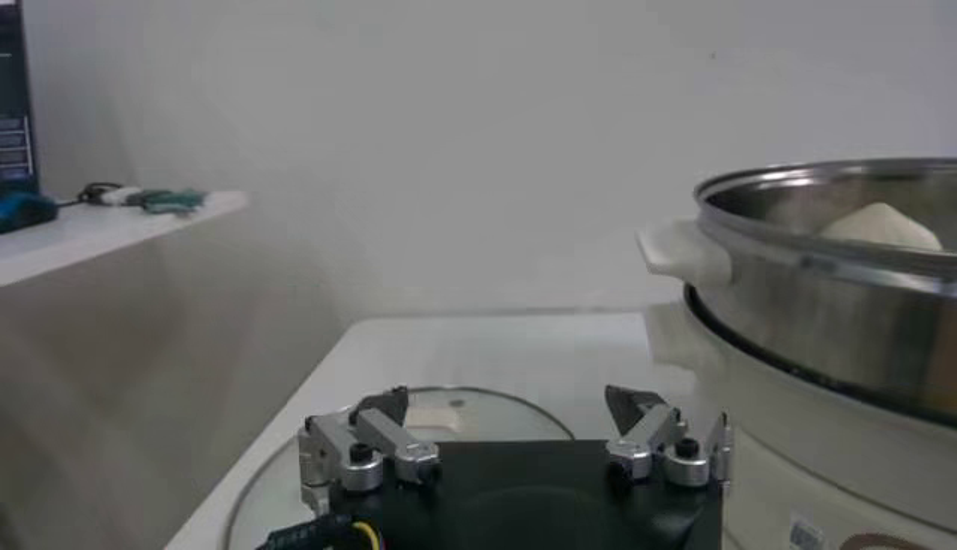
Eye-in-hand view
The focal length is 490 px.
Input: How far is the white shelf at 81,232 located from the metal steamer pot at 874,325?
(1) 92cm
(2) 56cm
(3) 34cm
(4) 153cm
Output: 2
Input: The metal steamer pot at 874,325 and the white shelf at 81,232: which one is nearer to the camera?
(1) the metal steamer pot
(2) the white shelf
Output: 1
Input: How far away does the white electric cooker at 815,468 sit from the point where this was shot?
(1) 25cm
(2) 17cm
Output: 1
